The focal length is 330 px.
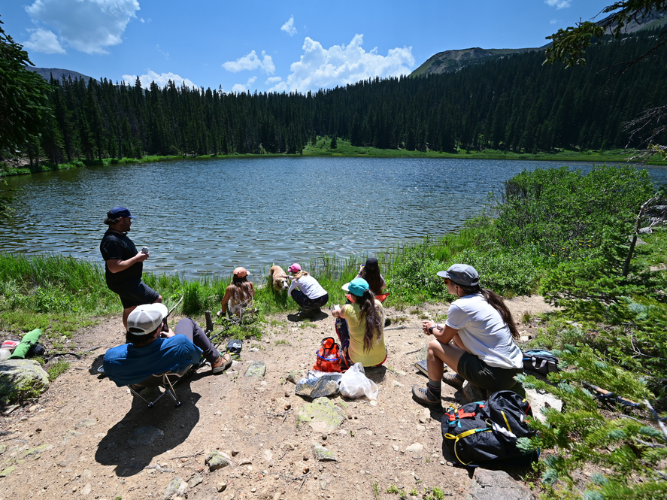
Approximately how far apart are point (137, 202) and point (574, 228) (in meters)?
30.2

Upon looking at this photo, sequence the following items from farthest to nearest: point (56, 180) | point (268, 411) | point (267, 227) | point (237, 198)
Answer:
point (56, 180) > point (237, 198) > point (267, 227) > point (268, 411)

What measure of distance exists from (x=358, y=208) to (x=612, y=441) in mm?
24591

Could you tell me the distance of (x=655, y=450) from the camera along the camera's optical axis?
188cm

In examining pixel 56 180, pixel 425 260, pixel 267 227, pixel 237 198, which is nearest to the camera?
pixel 425 260

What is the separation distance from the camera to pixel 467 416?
3654mm

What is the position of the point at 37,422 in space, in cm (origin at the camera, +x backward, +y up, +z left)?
(-419, -231, 397)

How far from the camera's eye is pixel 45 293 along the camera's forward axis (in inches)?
329

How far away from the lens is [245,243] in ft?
55.6

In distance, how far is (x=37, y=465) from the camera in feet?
11.3

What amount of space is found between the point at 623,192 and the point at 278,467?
14130 millimetres

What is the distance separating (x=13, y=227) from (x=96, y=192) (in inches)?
564

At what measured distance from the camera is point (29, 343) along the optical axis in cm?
562

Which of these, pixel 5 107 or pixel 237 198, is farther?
pixel 237 198

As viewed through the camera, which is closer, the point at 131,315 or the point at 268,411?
the point at 131,315

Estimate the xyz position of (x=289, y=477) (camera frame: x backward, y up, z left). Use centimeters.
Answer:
(-331, -230, 46)

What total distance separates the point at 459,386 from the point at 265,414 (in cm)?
286

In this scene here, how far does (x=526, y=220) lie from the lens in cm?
1298

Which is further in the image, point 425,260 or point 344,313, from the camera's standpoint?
point 425,260

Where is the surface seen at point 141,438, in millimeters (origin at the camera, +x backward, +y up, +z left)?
(-3869, -2294, 2341)

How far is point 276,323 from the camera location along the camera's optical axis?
761cm

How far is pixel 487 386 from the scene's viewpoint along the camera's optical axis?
4.04 m

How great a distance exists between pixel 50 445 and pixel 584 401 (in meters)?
5.48
